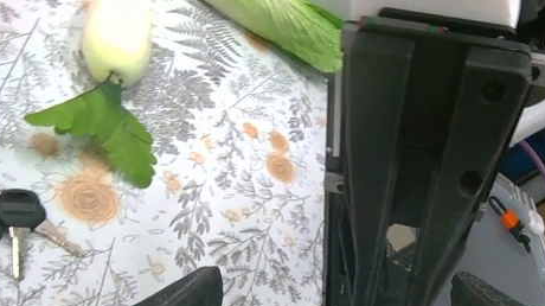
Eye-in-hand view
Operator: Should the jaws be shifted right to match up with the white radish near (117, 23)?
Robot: no
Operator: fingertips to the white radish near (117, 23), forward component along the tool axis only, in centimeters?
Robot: 32
